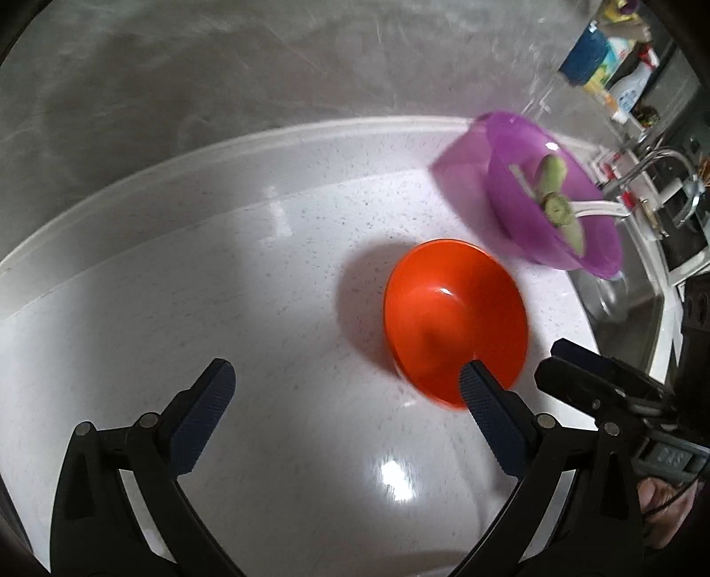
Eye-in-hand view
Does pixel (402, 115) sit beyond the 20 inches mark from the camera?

nope

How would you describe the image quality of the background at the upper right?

Somewhat blurry.

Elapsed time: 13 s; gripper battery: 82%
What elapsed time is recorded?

The recorded elapsed time is 13 s.

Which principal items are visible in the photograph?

Two bowls, a countertop, a sink, a faucet and gripper fingers.

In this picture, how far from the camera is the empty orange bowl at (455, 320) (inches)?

8.0

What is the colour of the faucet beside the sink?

The faucet is silver.

